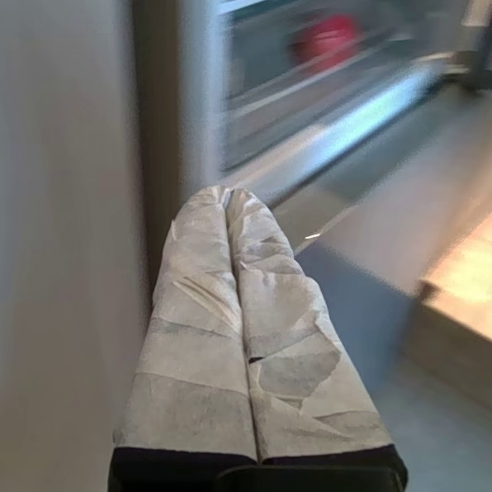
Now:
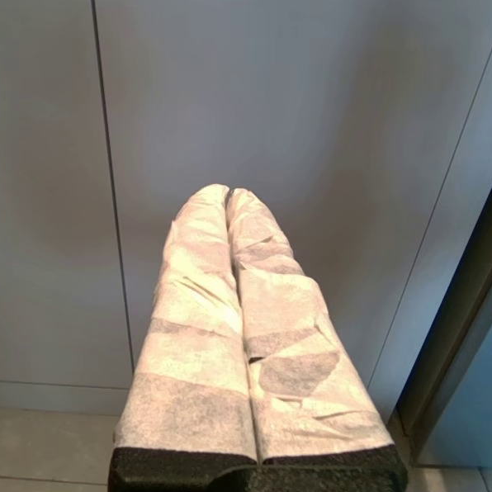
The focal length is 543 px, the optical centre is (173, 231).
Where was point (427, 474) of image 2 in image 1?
out of view
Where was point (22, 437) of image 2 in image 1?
out of view
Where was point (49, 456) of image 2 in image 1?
out of view
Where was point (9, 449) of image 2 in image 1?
out of view
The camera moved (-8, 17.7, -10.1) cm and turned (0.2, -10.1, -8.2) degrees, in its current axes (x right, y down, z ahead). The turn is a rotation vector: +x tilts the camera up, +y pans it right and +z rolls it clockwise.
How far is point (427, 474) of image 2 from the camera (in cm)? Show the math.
Same point in image 1: out of view, so can't triangulate
Depth ≈ 108.1 cm
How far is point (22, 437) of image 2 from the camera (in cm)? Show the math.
Same point in image 1: out of view, so can't triangulate
Depth ≈ 116.6 cm
